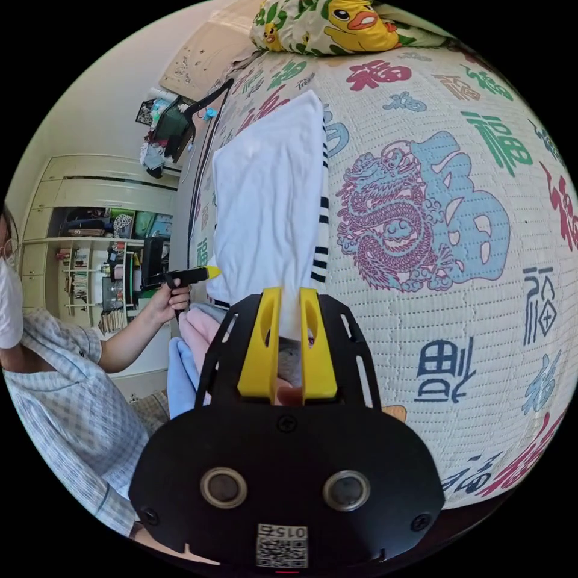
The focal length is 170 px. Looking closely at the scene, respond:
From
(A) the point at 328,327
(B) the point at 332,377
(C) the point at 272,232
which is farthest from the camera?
(C) the point at 272,232

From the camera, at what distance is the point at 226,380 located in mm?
62

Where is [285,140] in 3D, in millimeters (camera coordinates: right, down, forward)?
(-5, -232, 197)

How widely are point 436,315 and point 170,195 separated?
3127mm

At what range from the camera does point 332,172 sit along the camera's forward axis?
17.3 centimetres

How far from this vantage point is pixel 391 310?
14.5 centimetres

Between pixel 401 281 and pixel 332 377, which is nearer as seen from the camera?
pixel 332 377

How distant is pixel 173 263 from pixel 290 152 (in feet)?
2.815

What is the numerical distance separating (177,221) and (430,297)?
43.37 inches

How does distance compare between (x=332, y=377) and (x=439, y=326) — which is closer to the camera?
(x=332, y=377)

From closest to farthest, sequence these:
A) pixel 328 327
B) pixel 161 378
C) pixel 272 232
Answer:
pixel 328 327
pixel 272 232
pixel 161 378

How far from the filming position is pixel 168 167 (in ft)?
4.501

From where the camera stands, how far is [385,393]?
0.143 meters

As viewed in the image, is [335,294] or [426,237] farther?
[335,294]

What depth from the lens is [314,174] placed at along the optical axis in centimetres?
17.7

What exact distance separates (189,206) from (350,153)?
756mm

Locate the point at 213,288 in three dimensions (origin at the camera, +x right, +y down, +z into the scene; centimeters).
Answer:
(-15.6, -1.0, 32.9)

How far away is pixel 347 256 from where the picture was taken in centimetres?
17.5

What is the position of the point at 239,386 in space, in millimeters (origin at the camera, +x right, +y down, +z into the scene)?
(-20, 37, 60)

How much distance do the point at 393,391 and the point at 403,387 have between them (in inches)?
0.45

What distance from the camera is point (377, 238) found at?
152 millimetres

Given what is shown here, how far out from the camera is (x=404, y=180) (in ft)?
0.414

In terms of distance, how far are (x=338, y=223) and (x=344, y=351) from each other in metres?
0.151
